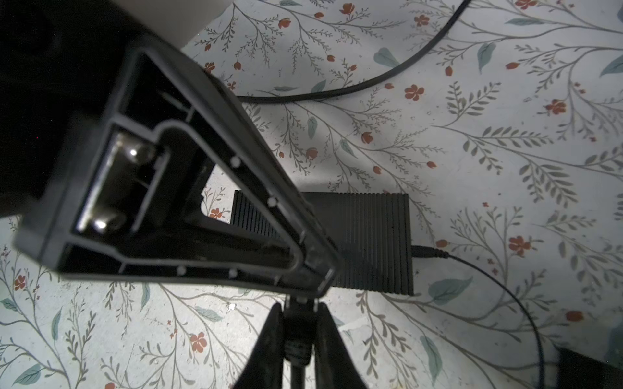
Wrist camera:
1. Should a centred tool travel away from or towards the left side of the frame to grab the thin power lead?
Away from.
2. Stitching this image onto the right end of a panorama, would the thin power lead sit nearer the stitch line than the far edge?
No.
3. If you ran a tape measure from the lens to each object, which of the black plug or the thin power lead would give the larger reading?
The thin power lead.
